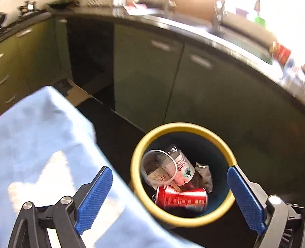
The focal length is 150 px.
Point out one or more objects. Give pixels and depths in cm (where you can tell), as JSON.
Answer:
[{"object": "white labelled bottle", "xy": [182, 166], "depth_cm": 34.9}, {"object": "red can", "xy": [182, 197], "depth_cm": 28.5}, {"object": "blue tablecloth", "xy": [45, 162], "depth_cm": 21.7}, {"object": "clear plastic cup", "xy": [161, 167]}, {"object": "yellow-rimmed bin", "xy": [182, 217]}]

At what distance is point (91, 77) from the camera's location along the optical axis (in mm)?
1080

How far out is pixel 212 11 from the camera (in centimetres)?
73.5

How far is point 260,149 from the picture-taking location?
571 mm

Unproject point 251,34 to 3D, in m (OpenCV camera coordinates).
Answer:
(0.612, -0.582, 0.711)

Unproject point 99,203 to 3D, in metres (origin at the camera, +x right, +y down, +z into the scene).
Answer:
(-0.037, 0.053, 0.089)

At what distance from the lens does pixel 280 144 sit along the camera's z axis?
0.486 m

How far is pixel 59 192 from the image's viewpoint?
0.192 meters

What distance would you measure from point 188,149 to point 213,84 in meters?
0.312

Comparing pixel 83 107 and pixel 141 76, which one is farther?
pixel 83 107

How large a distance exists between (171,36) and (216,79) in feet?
0.798

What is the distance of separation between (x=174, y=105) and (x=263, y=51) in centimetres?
65.7

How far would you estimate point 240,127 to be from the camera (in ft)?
1.917

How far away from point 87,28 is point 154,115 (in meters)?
0.718

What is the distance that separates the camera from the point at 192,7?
31.20 inches

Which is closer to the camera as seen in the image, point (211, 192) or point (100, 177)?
point (100, 177)

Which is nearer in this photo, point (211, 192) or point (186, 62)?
point (211, 192)

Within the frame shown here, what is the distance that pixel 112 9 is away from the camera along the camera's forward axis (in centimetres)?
76.2
